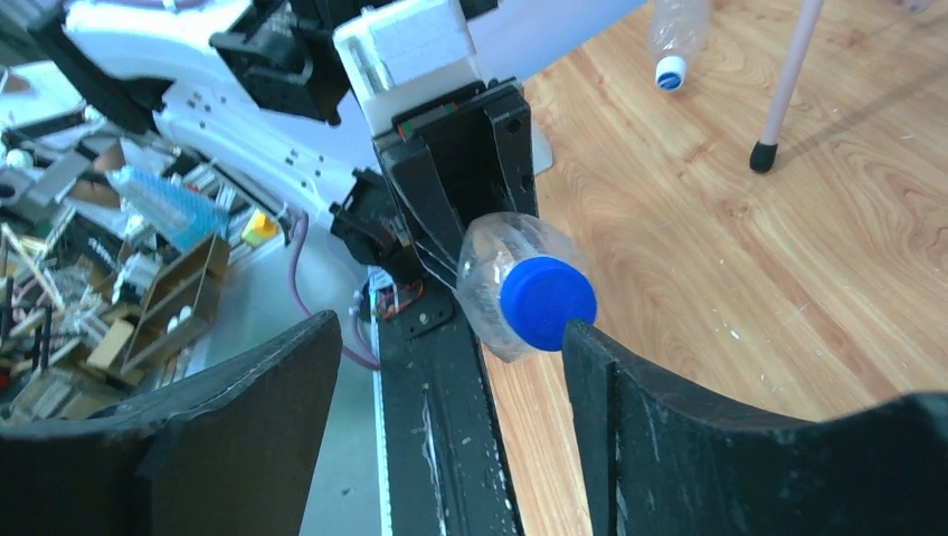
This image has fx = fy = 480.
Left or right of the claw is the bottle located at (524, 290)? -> Right.
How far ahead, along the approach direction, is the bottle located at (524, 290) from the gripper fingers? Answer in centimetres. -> 1.1 centimetres.
